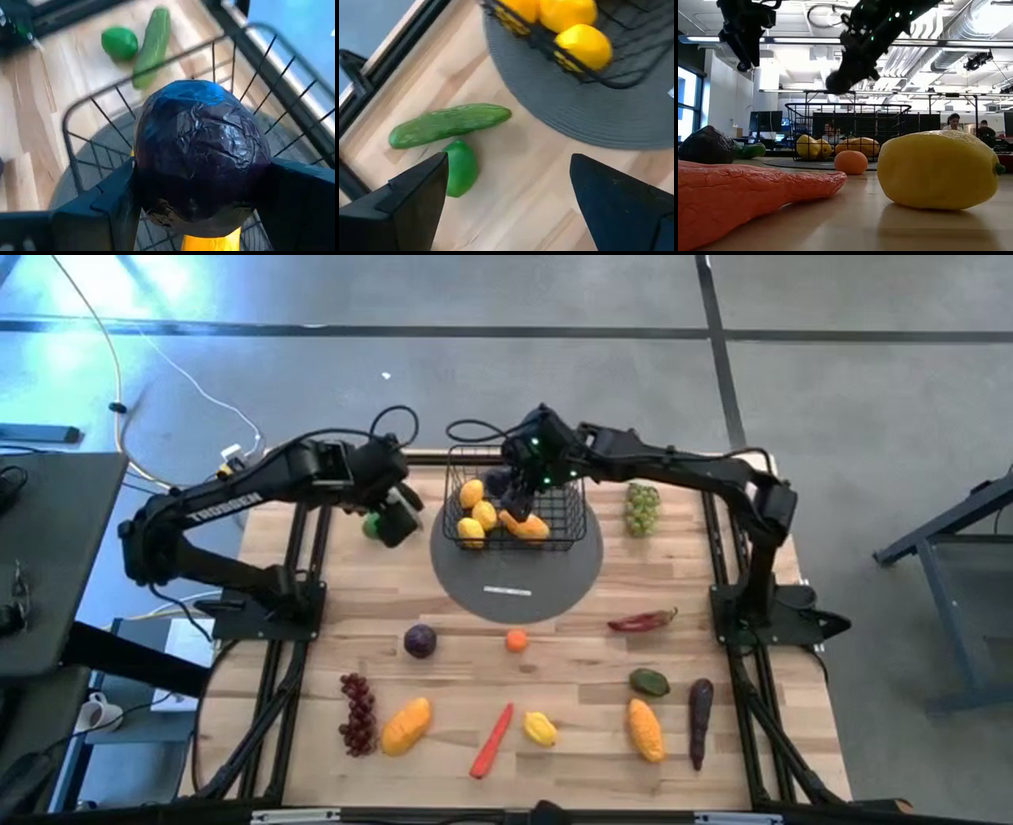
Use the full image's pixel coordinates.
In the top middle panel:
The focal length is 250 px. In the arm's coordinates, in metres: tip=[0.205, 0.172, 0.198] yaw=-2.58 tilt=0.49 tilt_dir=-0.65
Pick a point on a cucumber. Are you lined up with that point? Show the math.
Cucumber: at (449, 125)
Where the gripper would land: (530, 154)
Offset right in the image ~ -0.096 m
Offset up in the image ~ 0.035 m
Image right, in the arm's axes = (cos(yaw), sin(yaw)) = (cos(-2.58), sin(-2.58)) = (-0.846, -0.533)
Image up, in the arm's axes = (-sin(yaw), cos(yaw)) = (0.533, -0.846)
Move = offset right * image right + offset up * image up = -0.096 * (-0.846, -0.533) + 0.035 * (0.533, -0.846) = (0.100, 0.022) m
Target = tip + move = (0.205, 0.172) + (0.100, 0.022) = (0.305, 0.194) m
Length of the move = sqrt(0.100**2 + 0.022**2) = 0.102 m
Lined up (within 0.02 m)? 0.102 >= 0.02, so no
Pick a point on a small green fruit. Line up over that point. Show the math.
Small green fruit: at (461, 168)
Where the gripper would land: (530, 154)
Offset right in the image ~ -0.080 m
Offset up in the image ~ -0.016 m
Image right, in the arm's axes = (cos(yaw), sin(yaw)) = (cos(-2.58), sin(-2.58)) = (-0.846, -0.533)
Image up, in the arm's axes = (-sin(yaw), cos(yaw)) = (0.533, -0.846)
Move = offset right * image right + offset up * image up = -0.080 * (-0.846, -0.533) + (-0.016) * (0.533, -0.846) = (0.059, 0.056) m
Target = tip + move = (0.205, 0.172) + (0.059, 0.056) = (0.264, 0.228) m
Length of the move = sqrt(0.059**2 + 0.056**2) = 0.081 m
Already lined up (within 0.02 m)? 0.081 >= 0.02, so no
